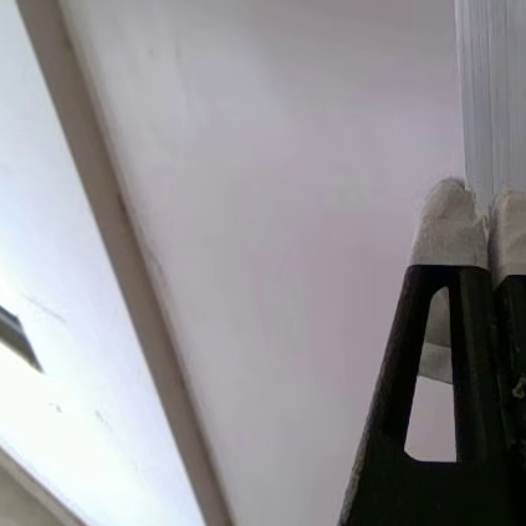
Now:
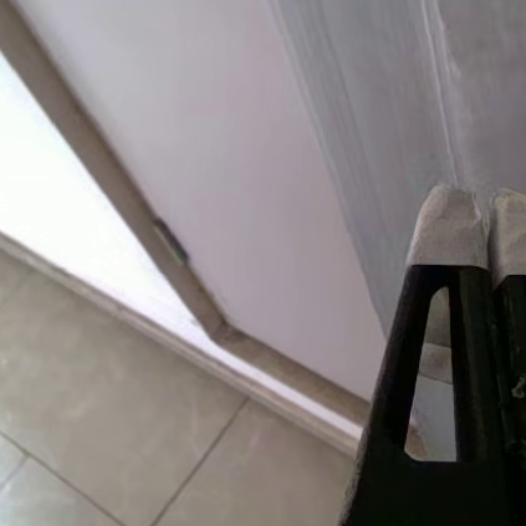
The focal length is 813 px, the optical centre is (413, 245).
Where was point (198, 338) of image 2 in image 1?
out of view
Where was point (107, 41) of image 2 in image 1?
[249, 403]
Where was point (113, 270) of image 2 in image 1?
out of view
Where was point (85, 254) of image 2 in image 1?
out of view
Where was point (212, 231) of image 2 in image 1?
out of view
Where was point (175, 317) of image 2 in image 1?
out of view
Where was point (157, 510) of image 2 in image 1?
out of view
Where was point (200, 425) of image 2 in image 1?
out of view
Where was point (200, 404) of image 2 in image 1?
out of view
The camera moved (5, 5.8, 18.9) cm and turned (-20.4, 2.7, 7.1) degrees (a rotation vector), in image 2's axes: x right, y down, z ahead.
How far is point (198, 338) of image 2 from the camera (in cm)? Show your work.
Match in image 1: out of view, so can't triangulate
Depth by eye ≈ 138.1 cm
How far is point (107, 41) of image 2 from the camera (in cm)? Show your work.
Match in image 1: (249, 403)
Lens distortion: small
Corrected for the turn = (249, 403) rotated by (20.4, -2.7, -7.1) degrees = (213, 133)
Parallax in x = 213 - 107 = 106 px
Pixels from centre = 213 - 413 = -200 px
Depth = (focal length · move right - pixels from centre · move ahead) / parallax = (813 · 5 - (-200) · 18.9) / 106 = (4065 - (-3780)) / 106 = 7845 / 106 = 74.0 cm
